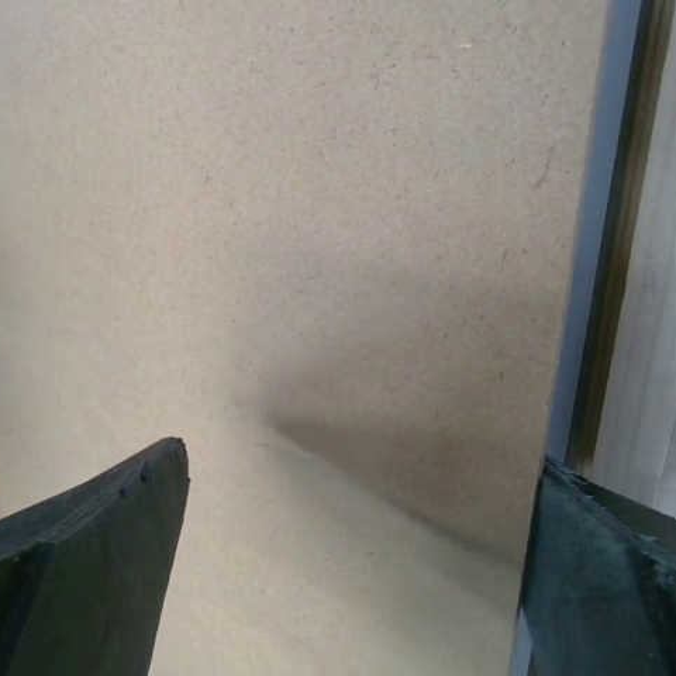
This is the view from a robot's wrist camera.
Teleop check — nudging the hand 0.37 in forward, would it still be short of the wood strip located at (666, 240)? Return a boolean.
True
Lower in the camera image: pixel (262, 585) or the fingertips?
Pixel (262, 585)
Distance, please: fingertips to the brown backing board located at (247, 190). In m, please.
0.068 m
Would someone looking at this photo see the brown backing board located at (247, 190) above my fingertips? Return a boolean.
True
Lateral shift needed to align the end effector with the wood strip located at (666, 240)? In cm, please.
7.0 cm right
